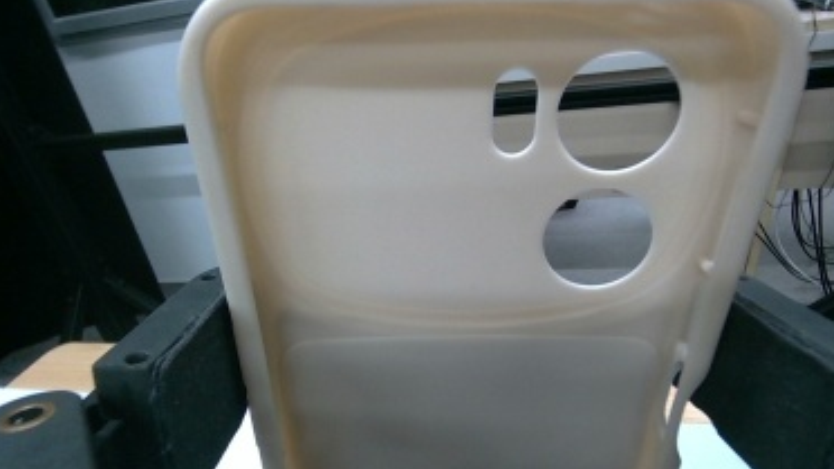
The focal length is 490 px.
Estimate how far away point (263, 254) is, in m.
0.074
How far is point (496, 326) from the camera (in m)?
0.078
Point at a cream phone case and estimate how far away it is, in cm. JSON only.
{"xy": [485, 277], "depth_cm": 7.5}
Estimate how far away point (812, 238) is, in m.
1.358
